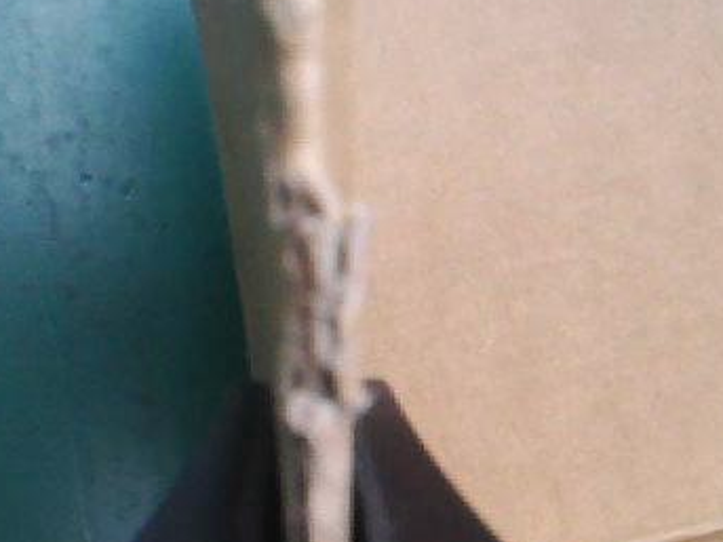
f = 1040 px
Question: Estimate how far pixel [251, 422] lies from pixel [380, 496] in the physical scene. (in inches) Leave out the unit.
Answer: 0.7

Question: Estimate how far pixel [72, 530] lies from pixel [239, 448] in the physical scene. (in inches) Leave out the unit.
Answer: 6.2

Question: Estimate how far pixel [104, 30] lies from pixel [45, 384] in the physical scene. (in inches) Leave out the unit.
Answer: 3.4

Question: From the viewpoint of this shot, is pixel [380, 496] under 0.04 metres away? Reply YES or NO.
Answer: NO.

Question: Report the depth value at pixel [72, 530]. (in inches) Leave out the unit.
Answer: 9.5

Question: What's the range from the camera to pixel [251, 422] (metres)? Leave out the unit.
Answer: 0.105

